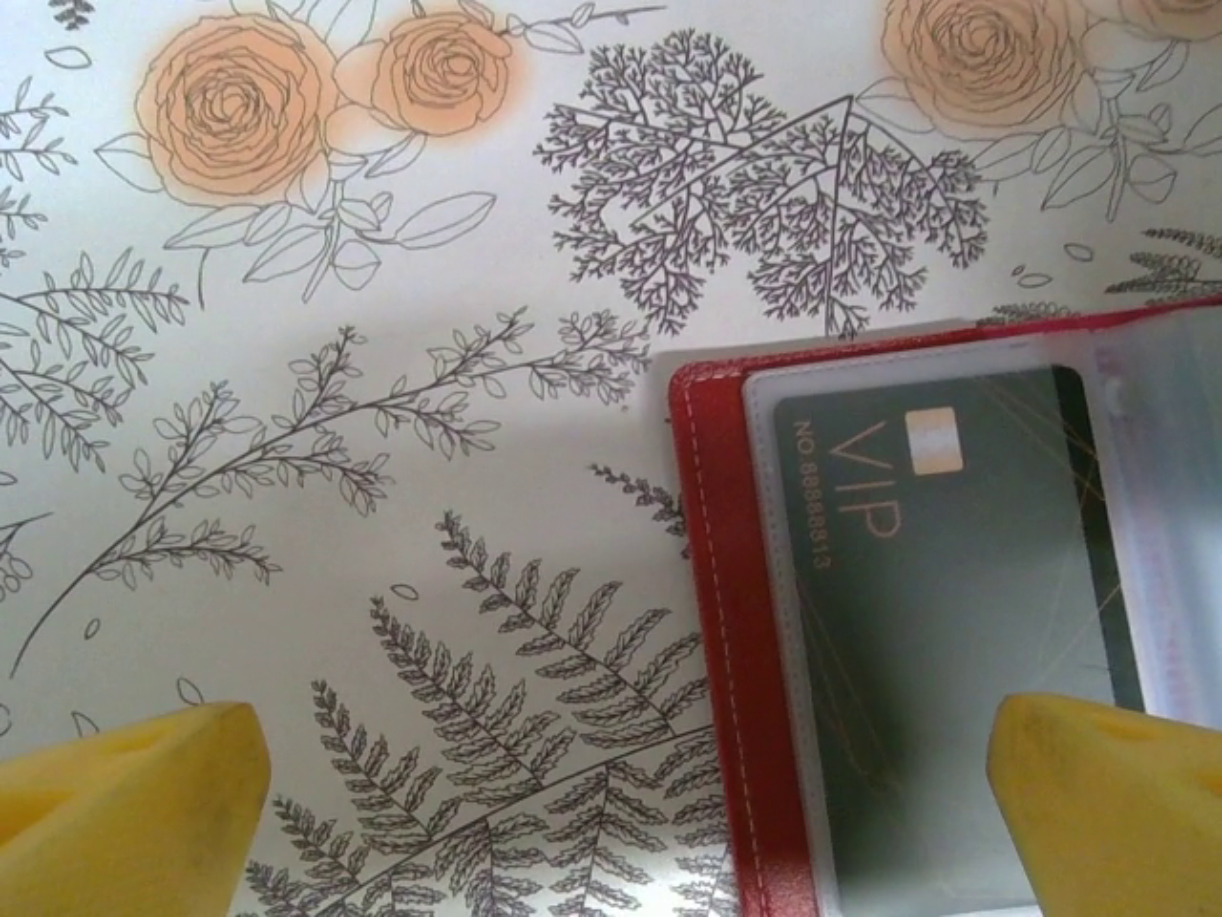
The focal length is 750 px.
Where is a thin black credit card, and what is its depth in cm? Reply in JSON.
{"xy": [957, 574], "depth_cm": 12.3}
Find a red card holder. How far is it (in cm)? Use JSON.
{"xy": [774, 870], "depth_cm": 12.2}
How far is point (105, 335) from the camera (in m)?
0.14
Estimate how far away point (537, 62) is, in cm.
14.5
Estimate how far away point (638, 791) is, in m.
0.13
